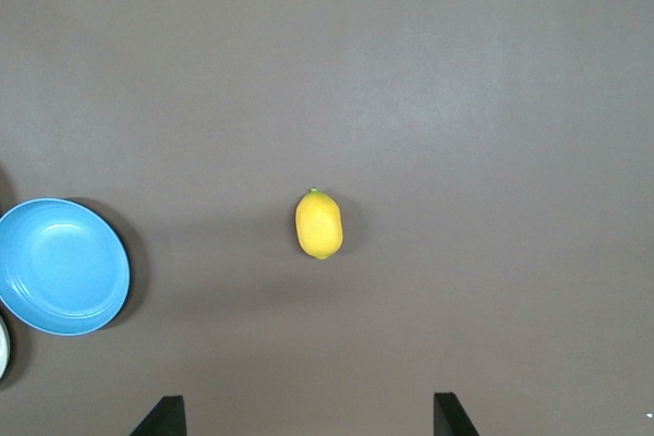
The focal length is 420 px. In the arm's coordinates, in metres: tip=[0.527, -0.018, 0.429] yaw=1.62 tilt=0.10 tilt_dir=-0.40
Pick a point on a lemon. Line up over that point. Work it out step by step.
Lemon: at (318, 226)
Spot straight below the gripper: (339, 230)
Error right in the image ≈ -0.027 m
Error up in the image ≈ 0.007 m
Image right, in the arm's axes = (cos(yaw), sin(yaw)) = (cos(1.62), sin(1.62)) = (-0.049, 0.999)
Image up, in the arm's axes = (-sin(yaw), cos(yaw)) = (-0.999, -0.049)
Move = error right × image right + error up × image up = -0.027 × (-0.049, 0.999) + 0.007 × (-0.999, -0.049) = (-0.006, -0.027) m
Goal = tip + move = (0.527, -0.018) + (-0.006, -0.027) = (0.521, -0.045) m
Length of the move = √((-0.006)² + (-0.027)²) = 0.028 m
Lined up already (within 0.02 m)? 0.028 ≥ 0.02, so no
